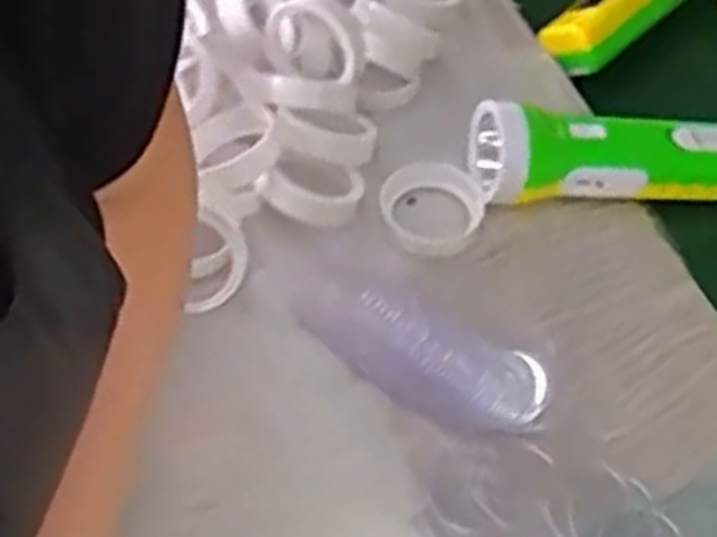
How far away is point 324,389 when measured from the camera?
0.49 m

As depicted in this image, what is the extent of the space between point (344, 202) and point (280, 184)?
33mm

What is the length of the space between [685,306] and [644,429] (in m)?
0.08

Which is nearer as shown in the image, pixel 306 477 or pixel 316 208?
pixel 306 477

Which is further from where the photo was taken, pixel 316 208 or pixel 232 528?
pixel 316 208

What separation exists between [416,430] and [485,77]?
219 mm

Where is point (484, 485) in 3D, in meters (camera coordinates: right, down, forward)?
(0.056, 0.097, 0.463)

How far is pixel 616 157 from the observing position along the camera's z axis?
0.53 metres

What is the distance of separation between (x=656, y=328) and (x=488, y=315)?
0.280 feet

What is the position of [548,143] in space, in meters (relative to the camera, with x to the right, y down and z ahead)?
(0.094, -0.063, 0.521)

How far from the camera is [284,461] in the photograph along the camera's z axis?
0.47 metres

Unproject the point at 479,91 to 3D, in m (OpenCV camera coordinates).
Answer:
(0.068, -0.098, 0.589)

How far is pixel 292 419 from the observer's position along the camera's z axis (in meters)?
0.48

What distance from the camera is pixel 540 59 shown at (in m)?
0.60

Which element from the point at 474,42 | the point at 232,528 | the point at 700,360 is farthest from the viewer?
the point at 474,42

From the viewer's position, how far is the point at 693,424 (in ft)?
1.59

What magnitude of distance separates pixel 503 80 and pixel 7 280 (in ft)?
1.34

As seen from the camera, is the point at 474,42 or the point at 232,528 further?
the point at 474,42

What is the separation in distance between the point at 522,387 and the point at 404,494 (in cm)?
7.9

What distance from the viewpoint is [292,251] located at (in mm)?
525

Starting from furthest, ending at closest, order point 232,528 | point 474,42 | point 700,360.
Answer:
point 474,42 → point 700,360 → point 232,528

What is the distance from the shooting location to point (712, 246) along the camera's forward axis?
22.25 inches

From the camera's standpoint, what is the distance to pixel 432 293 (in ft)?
1.70
